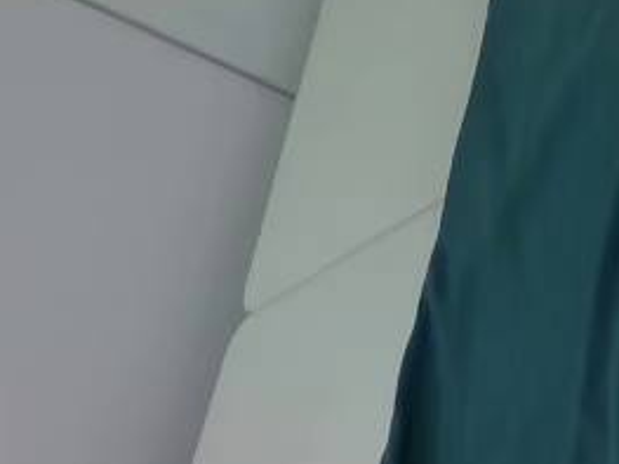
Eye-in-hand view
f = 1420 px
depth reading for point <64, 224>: 995 mm.
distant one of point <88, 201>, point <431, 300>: Point <88, 201>.
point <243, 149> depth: 1054 mm.
